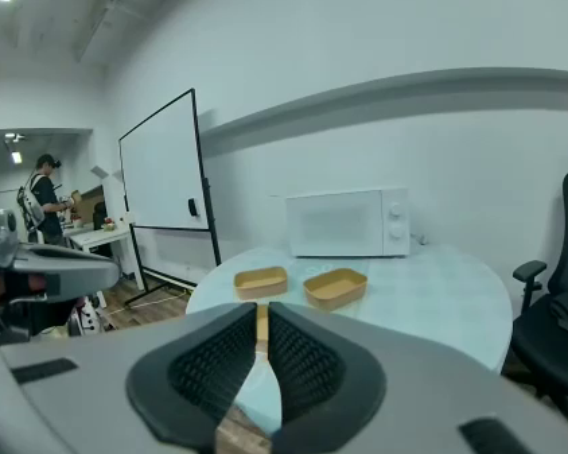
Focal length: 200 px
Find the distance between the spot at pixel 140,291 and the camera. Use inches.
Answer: The depth is 81.1 inches.
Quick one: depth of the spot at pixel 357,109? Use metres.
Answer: It's roughly 0.934 metres from the lens.
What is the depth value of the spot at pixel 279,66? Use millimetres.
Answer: Roughly 896 millimetres from the viewpoint.
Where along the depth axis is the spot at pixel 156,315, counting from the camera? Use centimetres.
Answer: Its depth is about 162.9 centimetres.
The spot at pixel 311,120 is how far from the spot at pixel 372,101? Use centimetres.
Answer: Around 34.1 centimetres, point to point.
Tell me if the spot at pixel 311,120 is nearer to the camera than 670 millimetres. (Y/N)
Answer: N
